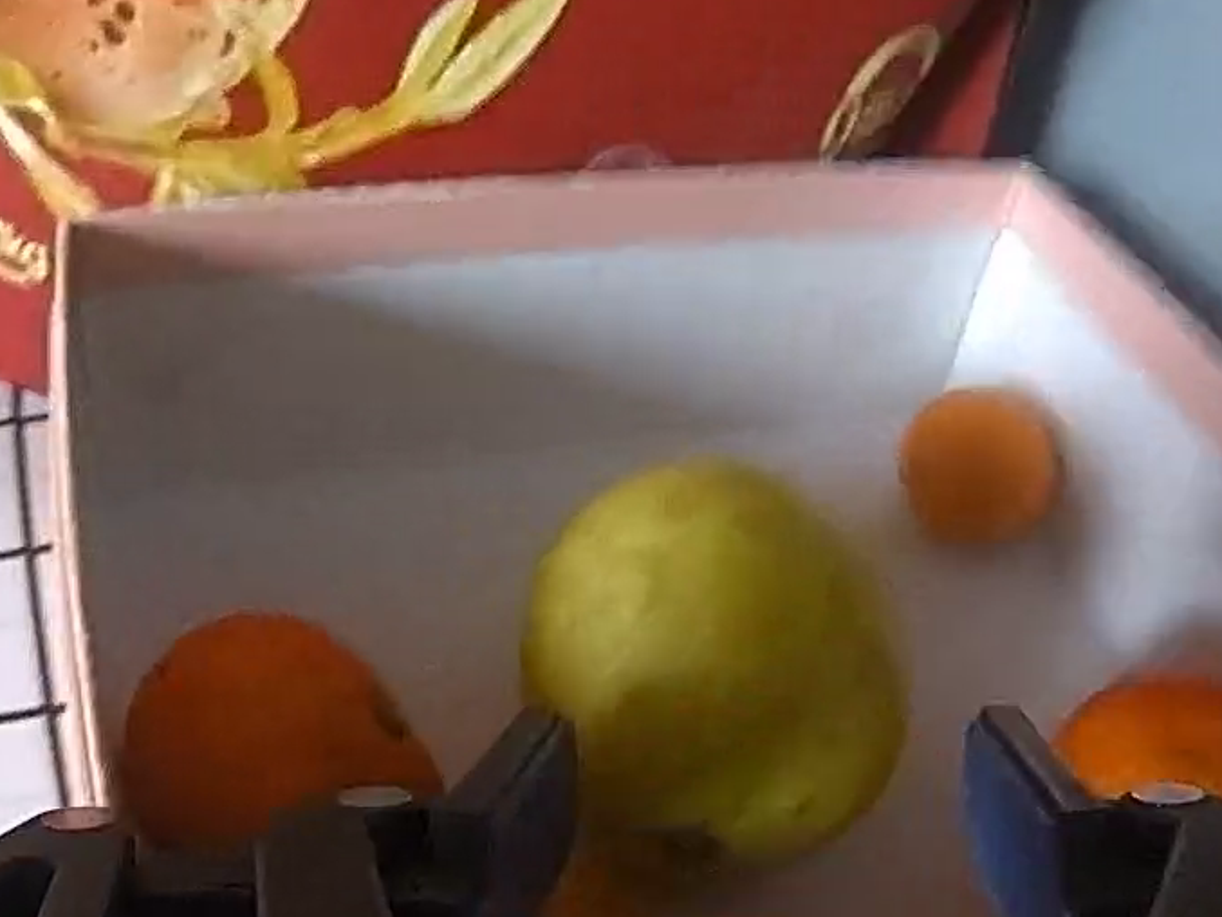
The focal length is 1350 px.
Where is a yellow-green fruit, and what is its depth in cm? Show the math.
Position in the image: (704, 623)
Endpoints: (628, 478), (802, 849)
Apparent span = sqrt((802 - 628)**2 + (849 - 478)**2) = 410 px
Real span ~ 5.8 cm
Distance = focal length * real span / apparent span = 1350 * 5.8 / 410 = 19.1 cm
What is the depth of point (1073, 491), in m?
0.282
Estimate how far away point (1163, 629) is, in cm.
26.1
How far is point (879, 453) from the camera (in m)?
0.296
